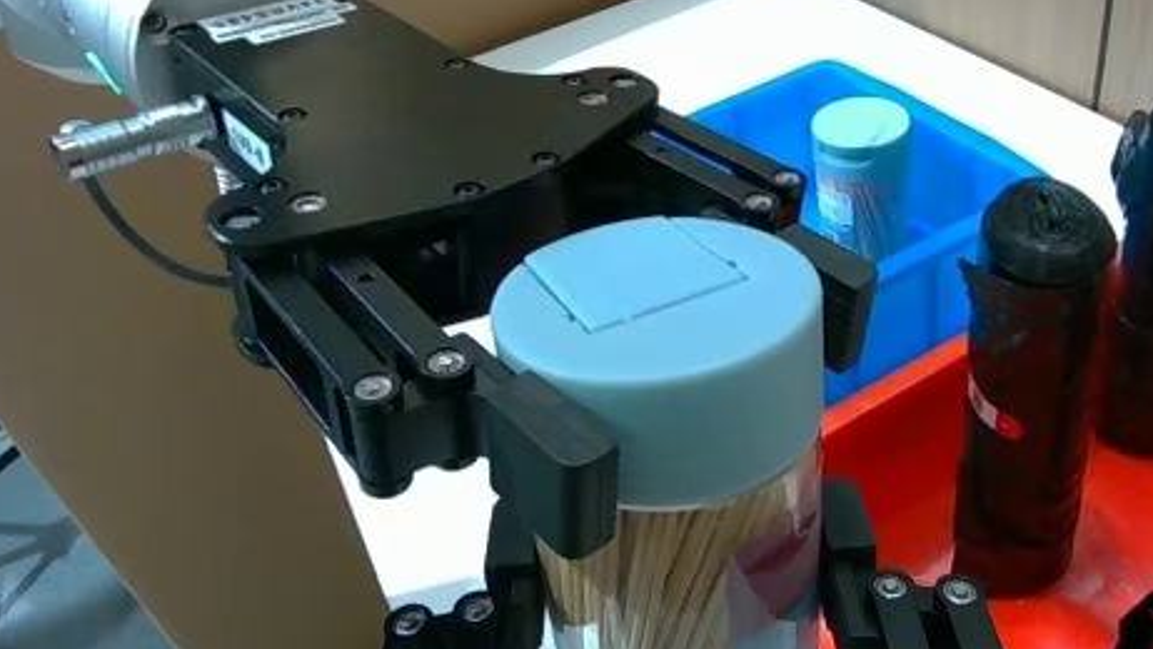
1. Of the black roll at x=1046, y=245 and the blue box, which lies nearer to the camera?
the black roll
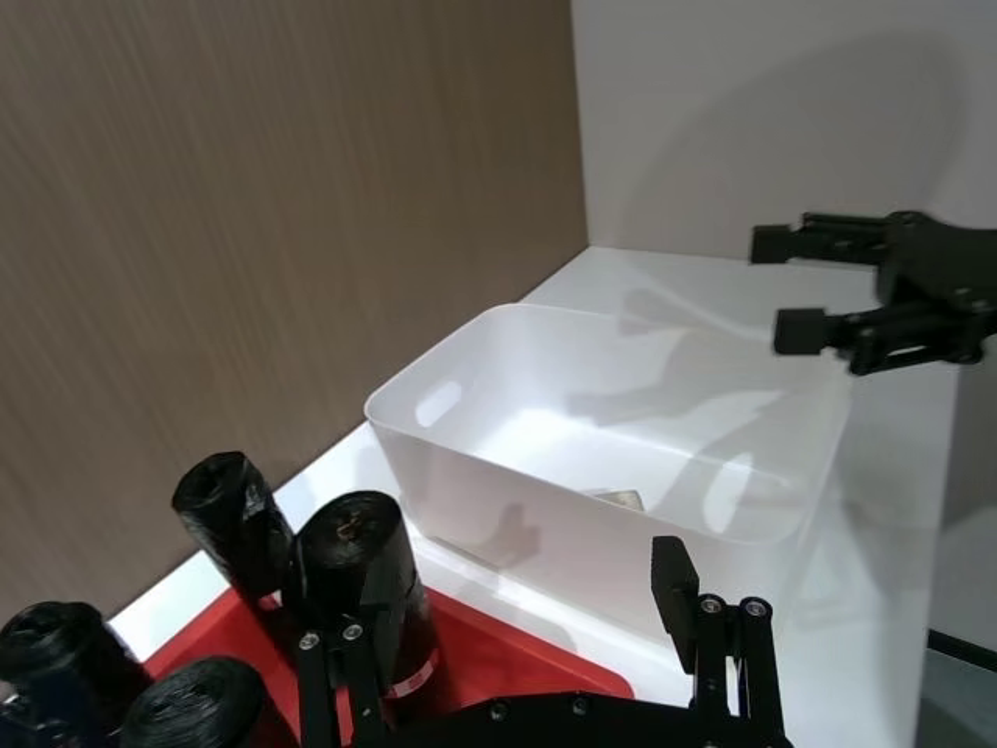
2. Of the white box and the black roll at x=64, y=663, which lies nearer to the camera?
the black roll
